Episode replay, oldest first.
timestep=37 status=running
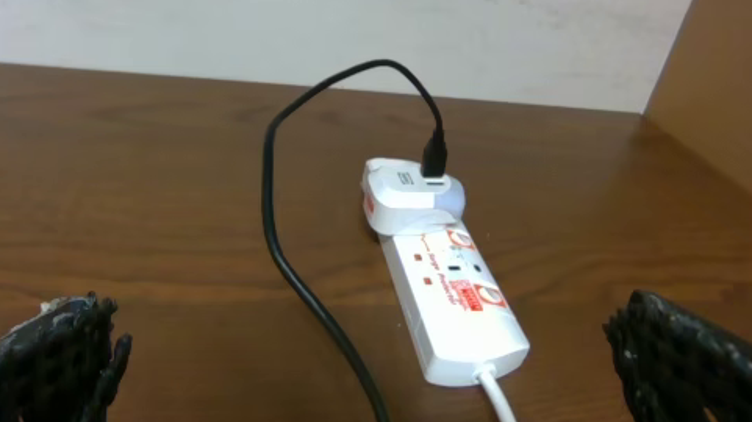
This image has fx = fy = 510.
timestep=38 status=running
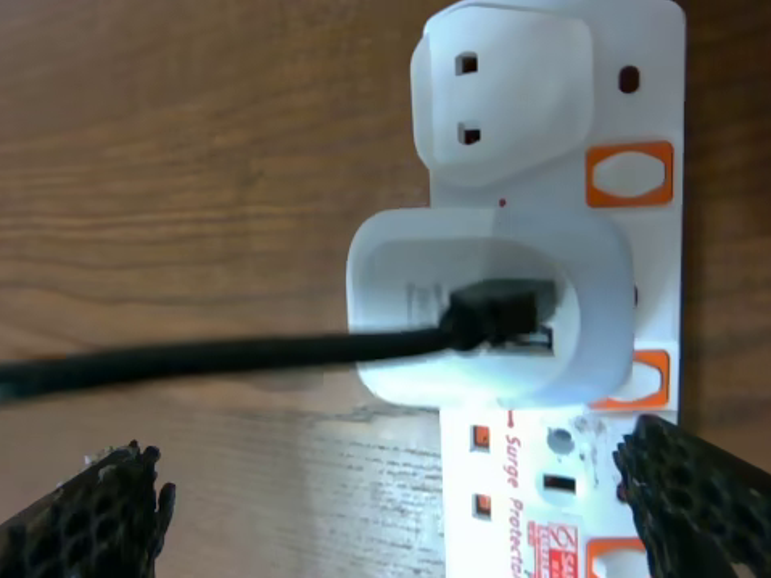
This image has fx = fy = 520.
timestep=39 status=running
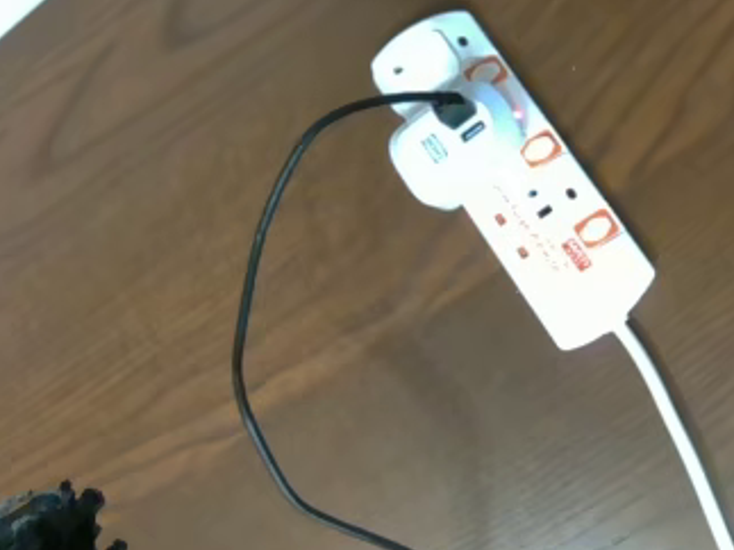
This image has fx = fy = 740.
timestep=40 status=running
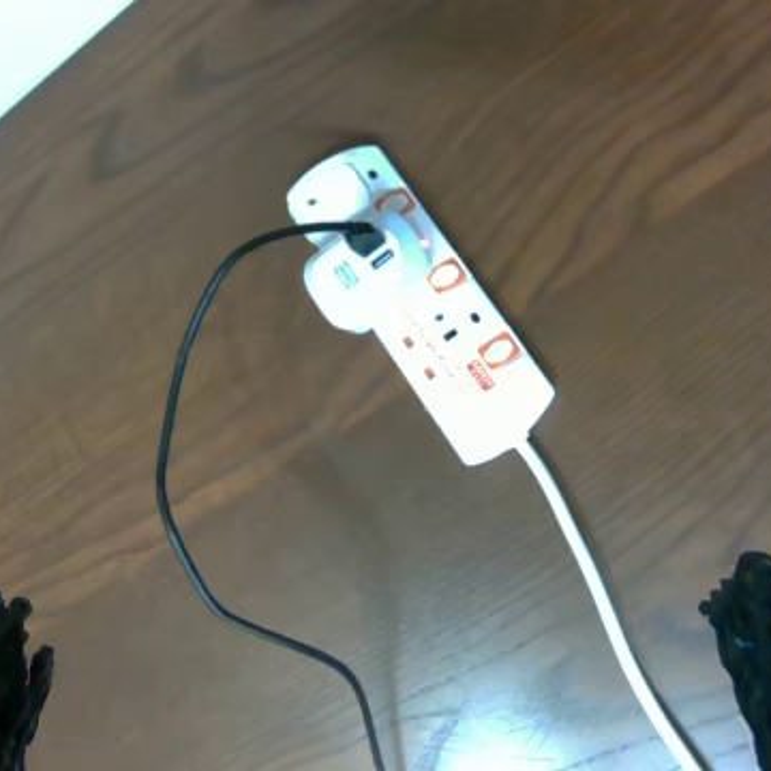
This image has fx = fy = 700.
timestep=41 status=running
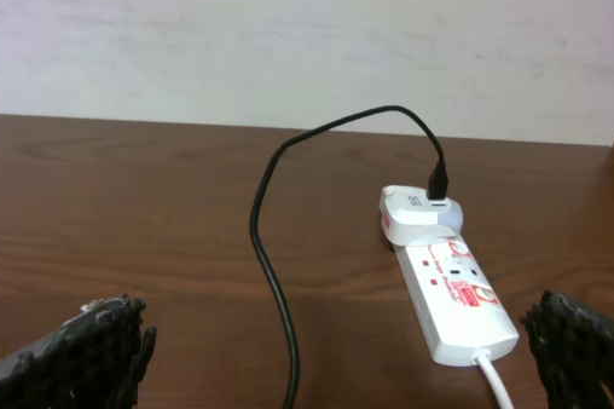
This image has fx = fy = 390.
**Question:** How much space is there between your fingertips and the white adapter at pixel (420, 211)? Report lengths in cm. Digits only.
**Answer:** 25.8

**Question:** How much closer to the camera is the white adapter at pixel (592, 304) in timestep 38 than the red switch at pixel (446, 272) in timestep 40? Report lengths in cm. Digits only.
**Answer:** 29.7

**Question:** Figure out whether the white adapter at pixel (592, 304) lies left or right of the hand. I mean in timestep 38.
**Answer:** right

